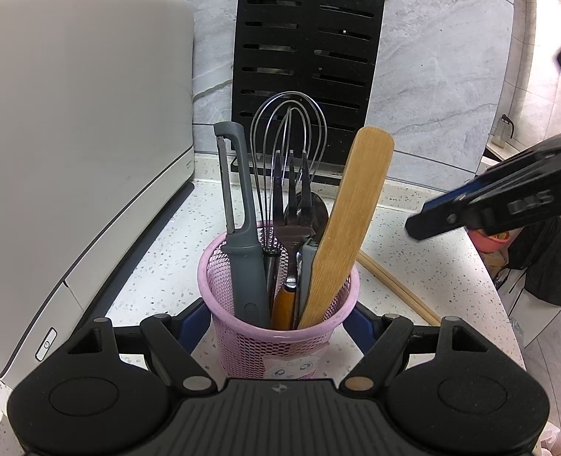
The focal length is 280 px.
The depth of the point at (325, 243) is 132 mm.
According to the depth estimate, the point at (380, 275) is 279 mm from the camera.
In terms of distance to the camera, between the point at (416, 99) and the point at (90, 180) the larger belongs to the point at (416, 99).
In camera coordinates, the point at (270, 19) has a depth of 241 mm.
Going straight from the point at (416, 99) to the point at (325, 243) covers 308 mm.
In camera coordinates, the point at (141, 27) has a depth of 178 mm.
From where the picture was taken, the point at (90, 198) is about 183 mm away.
